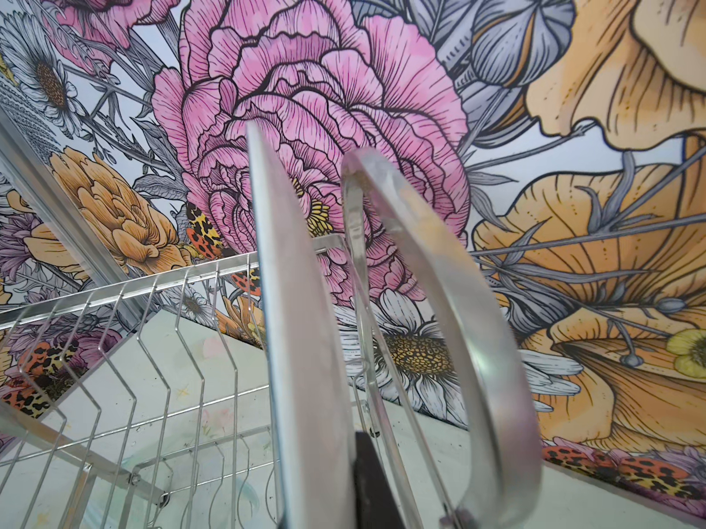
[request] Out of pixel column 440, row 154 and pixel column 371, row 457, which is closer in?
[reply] pixel column 371, row 457
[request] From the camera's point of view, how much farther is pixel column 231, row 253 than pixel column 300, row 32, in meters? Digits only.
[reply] 0.192
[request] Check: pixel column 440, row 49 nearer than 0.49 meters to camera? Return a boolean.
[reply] True
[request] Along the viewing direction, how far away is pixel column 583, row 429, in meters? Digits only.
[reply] 0.350
